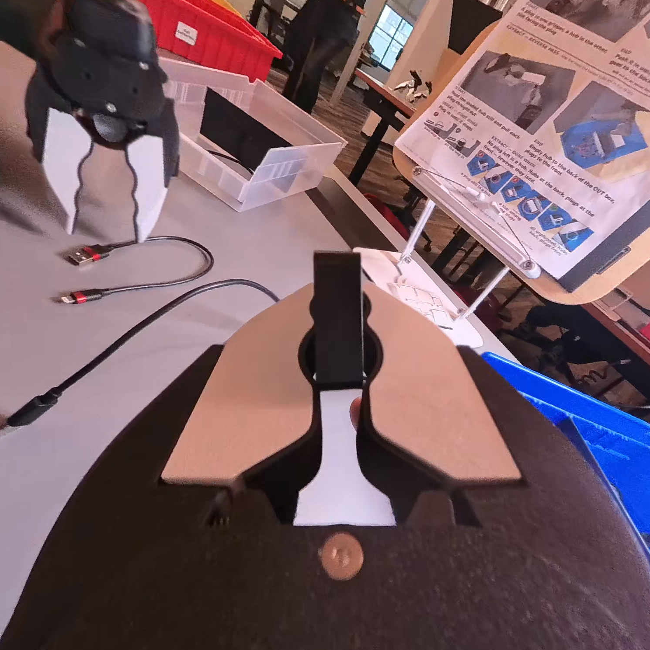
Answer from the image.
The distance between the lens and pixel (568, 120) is 38.5 centimeters.
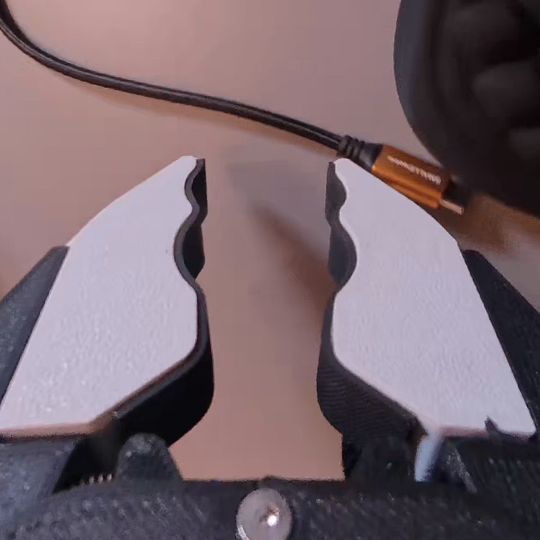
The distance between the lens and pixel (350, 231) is 9.8 centimeters.
